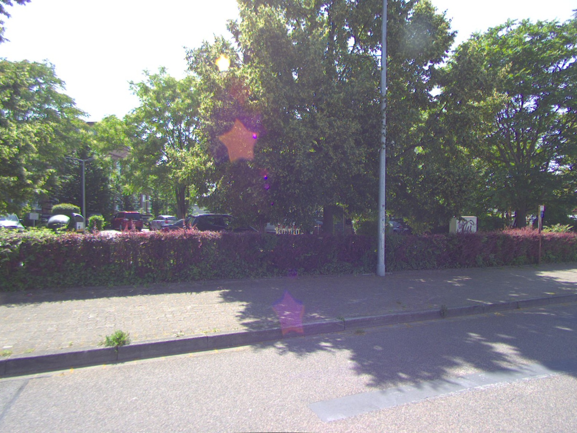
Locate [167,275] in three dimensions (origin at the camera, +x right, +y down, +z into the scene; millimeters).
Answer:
(-2444, 1129, 7053)

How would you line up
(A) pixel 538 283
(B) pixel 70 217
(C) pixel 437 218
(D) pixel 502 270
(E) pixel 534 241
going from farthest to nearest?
(B) pixel 70 217, (E) pixel 534 241, (C) pixel 437 218, (D) pixel 502 270, (A) pixel 538 283

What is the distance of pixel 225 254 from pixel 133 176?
1357cm

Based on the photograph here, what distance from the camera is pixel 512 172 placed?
18.5 m

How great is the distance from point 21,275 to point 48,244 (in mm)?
641

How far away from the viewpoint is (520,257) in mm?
12489

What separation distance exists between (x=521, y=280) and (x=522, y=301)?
7.42 ft

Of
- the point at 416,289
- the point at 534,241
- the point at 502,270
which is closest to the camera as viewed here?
the point at 416,289

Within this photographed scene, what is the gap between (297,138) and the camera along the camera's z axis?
801 centimetres

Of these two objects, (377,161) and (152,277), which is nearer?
(152,277)

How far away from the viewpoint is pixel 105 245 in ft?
21.7

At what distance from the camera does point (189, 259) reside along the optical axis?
732cm

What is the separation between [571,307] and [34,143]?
522 inches

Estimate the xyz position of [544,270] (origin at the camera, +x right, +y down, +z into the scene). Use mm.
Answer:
(7617, 1557, 10818)

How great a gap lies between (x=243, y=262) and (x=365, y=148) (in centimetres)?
403

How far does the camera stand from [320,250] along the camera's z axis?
866 cm

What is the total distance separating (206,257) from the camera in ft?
24.5

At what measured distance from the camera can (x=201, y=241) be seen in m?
7.34

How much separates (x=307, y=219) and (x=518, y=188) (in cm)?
1402

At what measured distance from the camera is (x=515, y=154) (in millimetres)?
21814

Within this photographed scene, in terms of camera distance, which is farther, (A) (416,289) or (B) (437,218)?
(B) (437,218)

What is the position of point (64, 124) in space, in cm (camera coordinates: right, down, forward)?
(-2047, -808, 3182)
